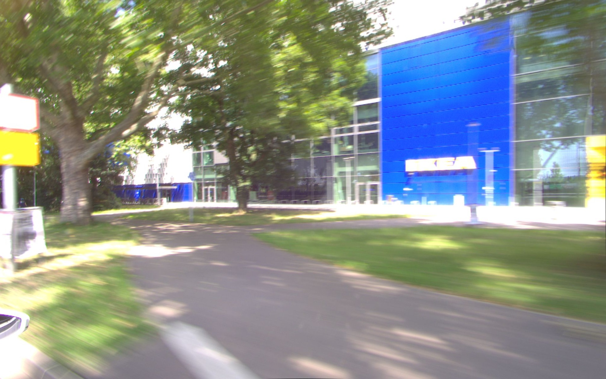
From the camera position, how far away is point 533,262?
5.25 metres

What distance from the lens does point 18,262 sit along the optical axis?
245 inches

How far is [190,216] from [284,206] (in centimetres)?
1251

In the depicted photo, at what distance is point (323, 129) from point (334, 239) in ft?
36.9

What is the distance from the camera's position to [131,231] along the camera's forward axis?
42.9ft

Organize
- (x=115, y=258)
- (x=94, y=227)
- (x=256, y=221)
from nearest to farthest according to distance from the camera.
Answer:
(x=115, y=258) → (x=94, y=227) → (x=256, y=221)

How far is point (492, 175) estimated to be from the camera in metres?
26.0

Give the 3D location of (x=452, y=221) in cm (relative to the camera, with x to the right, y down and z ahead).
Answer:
(840, 145, 1746)

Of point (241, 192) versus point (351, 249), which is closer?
point (351, 249)

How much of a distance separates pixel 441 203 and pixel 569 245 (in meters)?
21.4

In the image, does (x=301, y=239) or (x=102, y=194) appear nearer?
(x=301, y=239)

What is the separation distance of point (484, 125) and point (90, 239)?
28.4m

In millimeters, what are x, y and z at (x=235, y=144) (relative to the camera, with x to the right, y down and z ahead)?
(-6040, -4322, 27694)

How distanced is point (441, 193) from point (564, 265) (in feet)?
80.6

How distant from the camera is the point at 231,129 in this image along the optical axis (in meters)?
25.5

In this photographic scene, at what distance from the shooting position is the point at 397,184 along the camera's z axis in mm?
30230

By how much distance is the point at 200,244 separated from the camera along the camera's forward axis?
998cm

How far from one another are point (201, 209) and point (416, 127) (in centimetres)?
2286

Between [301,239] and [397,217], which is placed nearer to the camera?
[301,239]

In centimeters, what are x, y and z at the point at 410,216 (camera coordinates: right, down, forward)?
(688, 133, 2001)

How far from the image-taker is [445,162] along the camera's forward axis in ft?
90.9

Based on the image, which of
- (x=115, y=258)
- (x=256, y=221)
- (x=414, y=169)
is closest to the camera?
(x=115, y=258)

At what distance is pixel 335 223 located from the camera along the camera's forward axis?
1782cm
